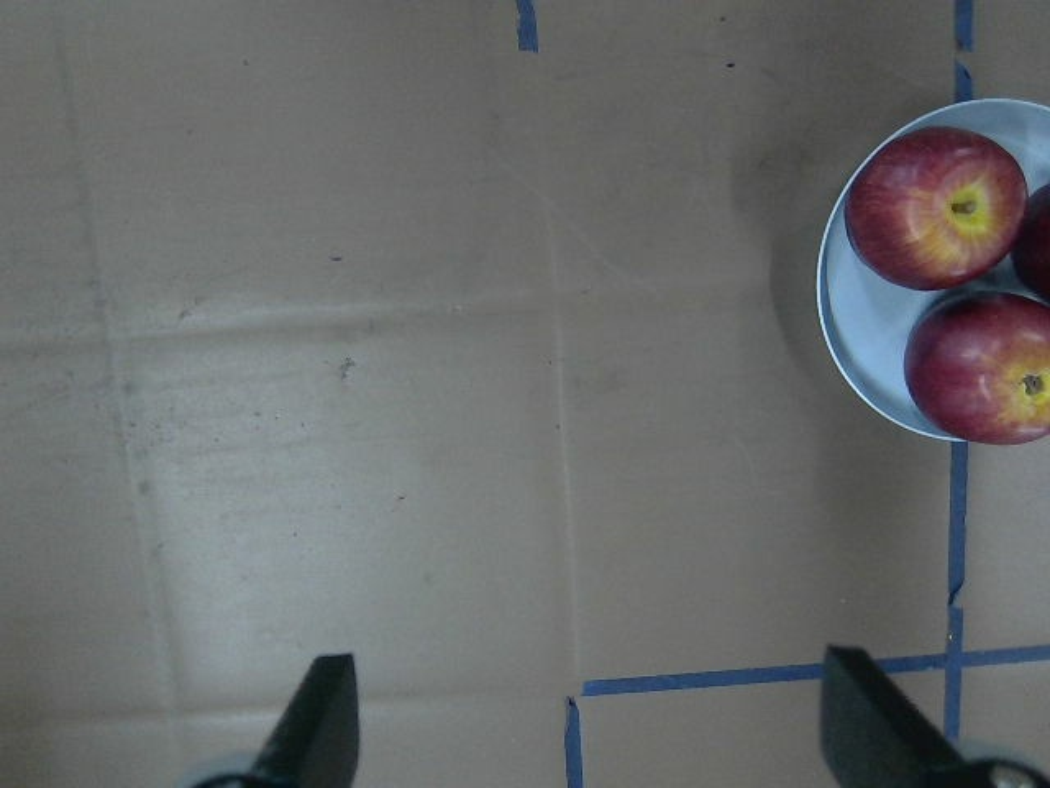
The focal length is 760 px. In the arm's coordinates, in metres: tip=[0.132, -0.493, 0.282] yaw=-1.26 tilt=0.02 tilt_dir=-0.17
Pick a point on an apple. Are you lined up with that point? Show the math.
Apple: pixel (935, 204)
Spot straight below the gripper: (545, 448)
Gap right in the image ≈ 0.183 m
Gap up in the image ≈ 0.124 m
Image right, in the arm's axes = (cos(yaw), sin(yaw)) = (cos(-1.26), sin(-1.26)) = (0.306, -0.952)
Image up, in the arm's axes = (-sin(yaw), cos(yaw)) = (0.952, 0.306)
Move = gap right × image right + gap up × image up = 0.183 × (0.306, -0.952) + 0.124 × (0.952, 0.306) = (0.174, -0.136) m
New position = tip + move = (0.132, -0.493) + (0.174, -0.136) = (0.306, -0.629) m
Distance to move = √(0.174² + (-0.136)²) = 0.221 m
Lined up (within 0.02 m)? 0.221 ≥ 0.02, so no
